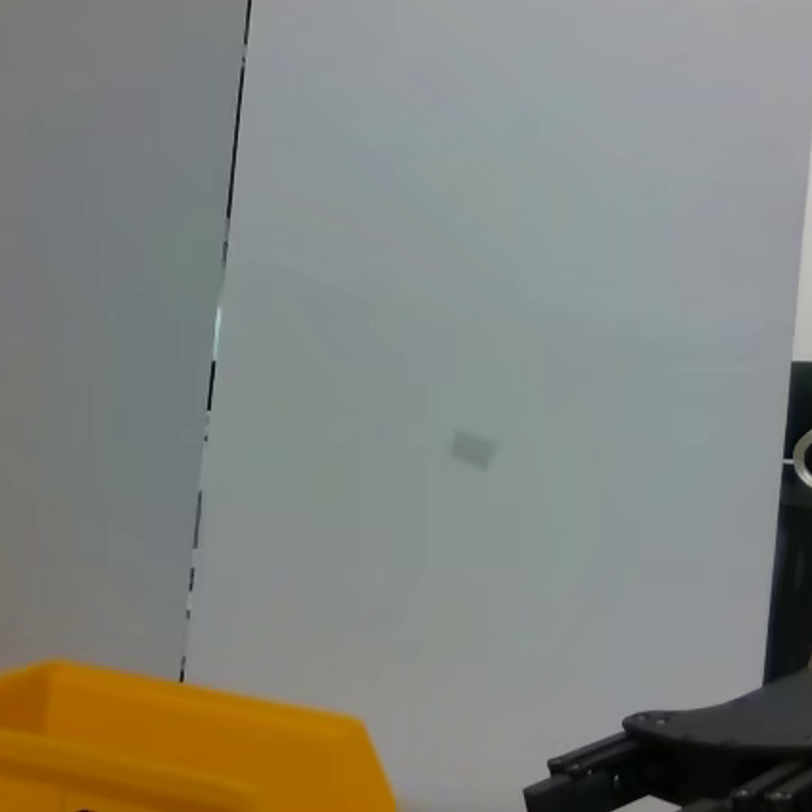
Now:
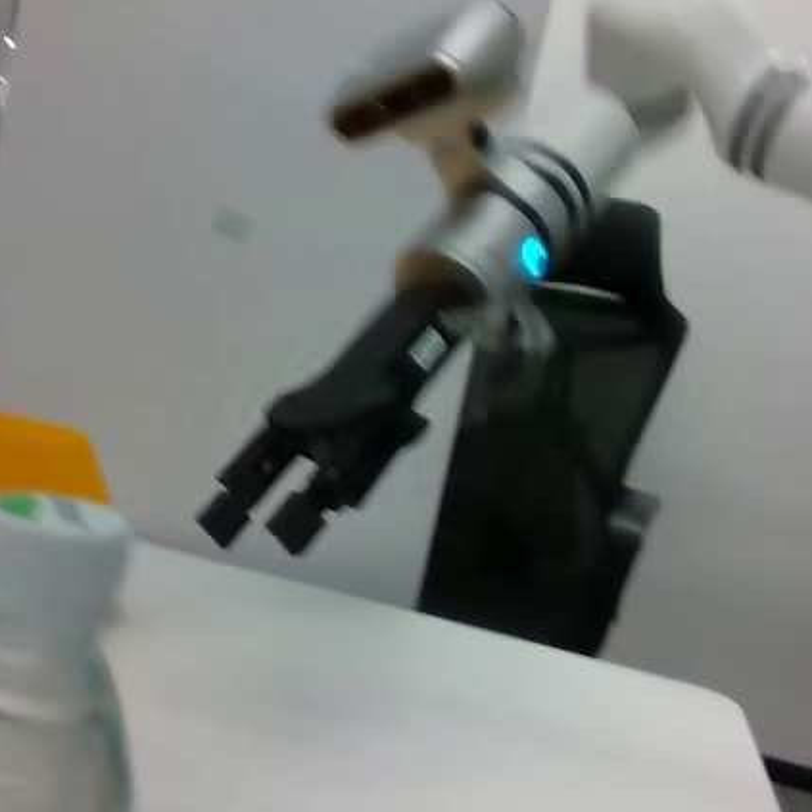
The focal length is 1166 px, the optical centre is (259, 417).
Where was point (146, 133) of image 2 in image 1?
[374, 363]
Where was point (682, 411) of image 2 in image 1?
out of view
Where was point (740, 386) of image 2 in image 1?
out of view
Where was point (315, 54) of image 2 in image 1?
[551, 264]
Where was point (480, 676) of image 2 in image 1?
out of view
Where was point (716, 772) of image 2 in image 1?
out of view
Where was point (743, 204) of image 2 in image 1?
out of view
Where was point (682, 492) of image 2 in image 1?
out of view
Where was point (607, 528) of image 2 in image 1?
out of view
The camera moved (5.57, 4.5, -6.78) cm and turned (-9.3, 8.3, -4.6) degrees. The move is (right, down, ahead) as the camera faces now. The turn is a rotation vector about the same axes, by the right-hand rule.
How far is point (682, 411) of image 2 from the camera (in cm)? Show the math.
In image 1: out of view, so can't triangulate
Depth by eye ≈ 241.2 cm
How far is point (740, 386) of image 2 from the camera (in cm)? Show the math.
In image 1: out of view, so can't triangulate
Depth by eye ≈ 239.2 cm
